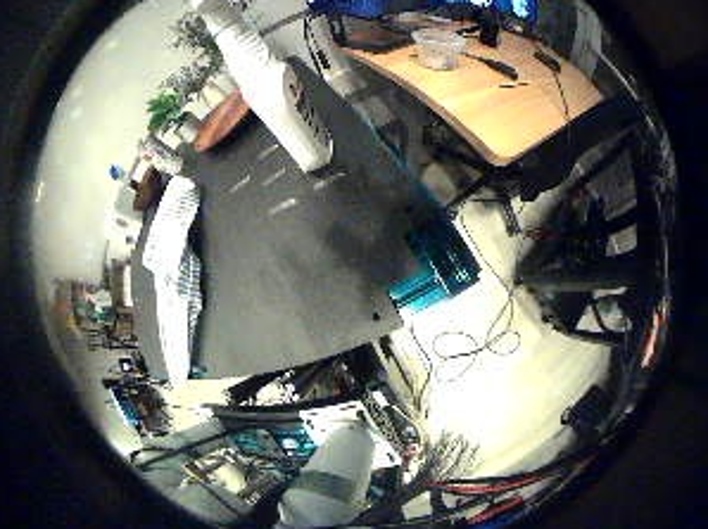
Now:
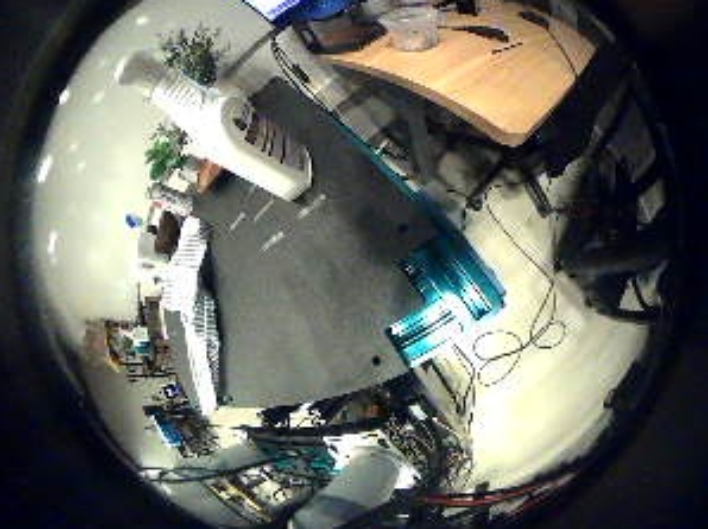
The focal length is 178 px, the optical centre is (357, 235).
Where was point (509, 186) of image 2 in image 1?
[484, 202]
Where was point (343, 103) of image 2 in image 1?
[347, 96]
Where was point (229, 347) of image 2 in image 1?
[211, 310]
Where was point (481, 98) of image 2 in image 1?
[481, 123]
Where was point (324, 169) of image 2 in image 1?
[345, 150]
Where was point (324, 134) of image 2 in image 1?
[344, 118]
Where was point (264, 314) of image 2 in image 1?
[262, 275]
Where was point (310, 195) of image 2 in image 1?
[328, 170]
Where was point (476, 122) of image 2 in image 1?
[472, 141]
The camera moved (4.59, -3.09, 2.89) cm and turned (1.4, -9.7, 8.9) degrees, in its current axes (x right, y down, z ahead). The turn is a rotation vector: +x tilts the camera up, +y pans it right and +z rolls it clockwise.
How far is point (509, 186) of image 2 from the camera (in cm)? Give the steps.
Same point in image 1: (484, 202)
Lens distortion: too large to triangulate
Depth by eye: about 79.1 cm
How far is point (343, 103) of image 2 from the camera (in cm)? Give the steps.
Same point in image 1: (347, 96)
Lens distortion: too large to triangulate
Depth by eye: about 75.7 cm
